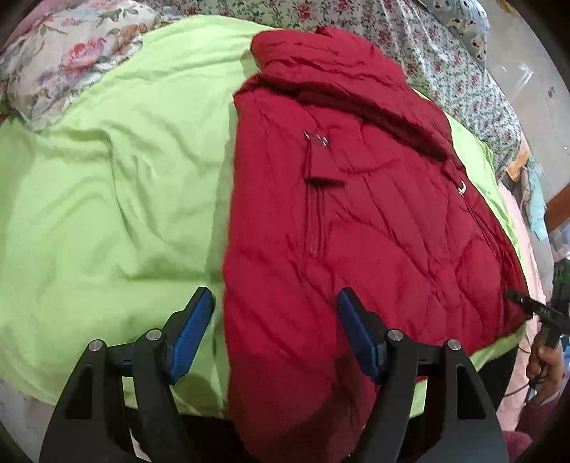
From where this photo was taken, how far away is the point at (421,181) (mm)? 256 mm.
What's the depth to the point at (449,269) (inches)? Maybe 8 in.
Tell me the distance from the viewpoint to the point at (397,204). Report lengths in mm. Roughly 206 mm from the viewpoint.
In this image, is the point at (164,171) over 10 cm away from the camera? Yes.
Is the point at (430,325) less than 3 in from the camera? No.
